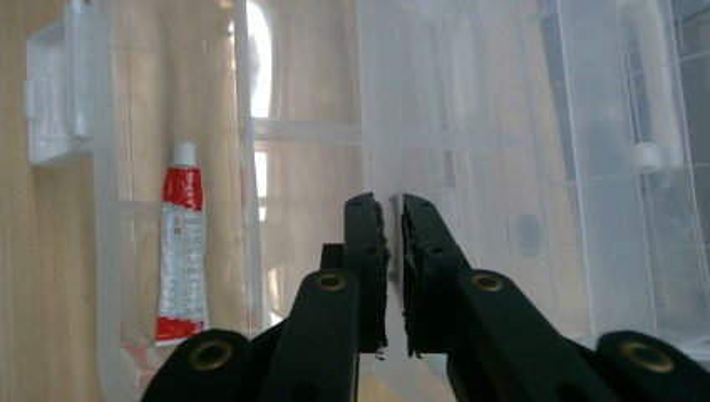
**Question:** Depth of the spot at pixel (327, 335) from the viewer in cm?
**Answer:** Seen from the camera, the spot at pixel (327, 335) lies at a depth of 5.8 cm.

**Question:** Say the depth of the spot at pixel (178, 87). (Unit: cm)
**Answer:** The spot at pixel (178, 87) appears at a camera distance of 26.6 cm.

**Question:** Please tell me the depth of the spot at pixel (196, 164) as seen from the camera. (Unit: cm)
**Answer:** The z-distance from the camera to the spot at pixel (196, 164) is 26.4 cm.

**Question:** distance the spot at pixel (20, 64) and the spot at pixel (196, 164)
(Unit: cm)
**Answer:** Measured point to point, the spot at pixel (20, 64) and the spot at pixel (196, 164) are 11.7 cm apart.

**Question:** Work out how far the spot at pixel (163, 230) is from the spot at pixel (178, 87). (Unit: cm)
**Answer:** The distance of the spot at pixel (163, 230) from the spot at pixel (178, 87) is about 10.6 cm.

**Question:** Estimate the true distance between the spot at pixel (124, 124) and the spot at pixel (34, 17). (Unit: cm)
**Answer:** From the spot at pixel (124, 124) to the spot at pixel (34, 17) it is 8.2 cm.

**Question:** What depth does the camera see the spot at pixel (124, 124) at in cm?
**Answer:** The depth of the spot at pixel (124, 124) is 24.7 cm.

